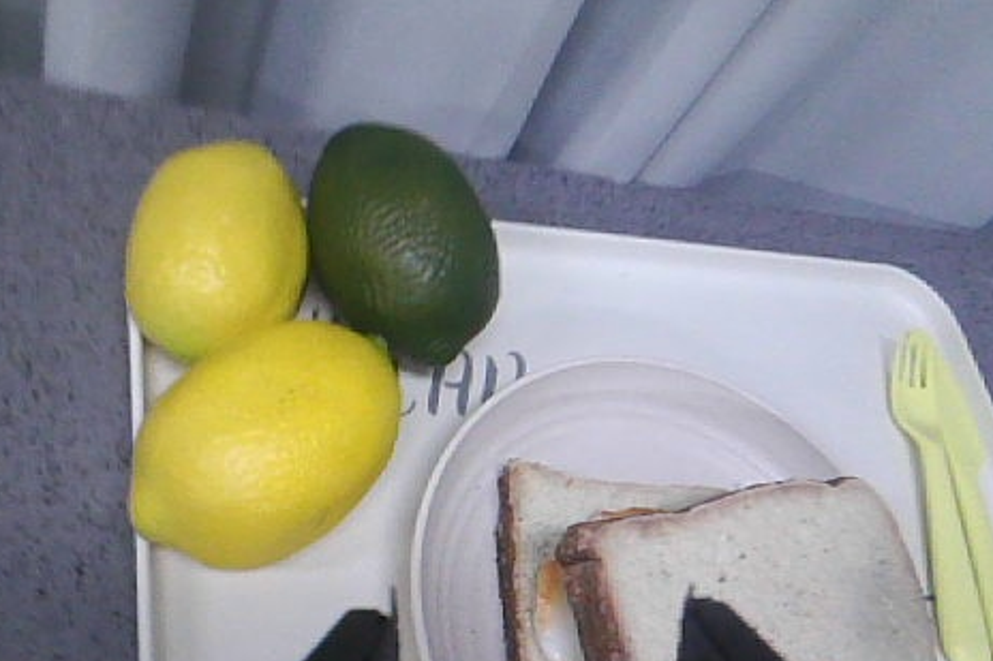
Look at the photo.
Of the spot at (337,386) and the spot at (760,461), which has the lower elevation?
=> The spot at (760,461) is lower.
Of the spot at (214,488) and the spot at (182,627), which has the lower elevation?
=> The spot at (182,627) is lower.
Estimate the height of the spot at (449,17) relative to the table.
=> Its height is 6.4 cm.
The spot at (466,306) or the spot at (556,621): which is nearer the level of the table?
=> It's the spot at (556,621).
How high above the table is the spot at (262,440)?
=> Its height is 5.9 cm.
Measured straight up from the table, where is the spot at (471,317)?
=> It's 4.5 cm up.
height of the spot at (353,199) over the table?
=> Its height is 6.3 cm.
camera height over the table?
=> It's 31.6 cm up.
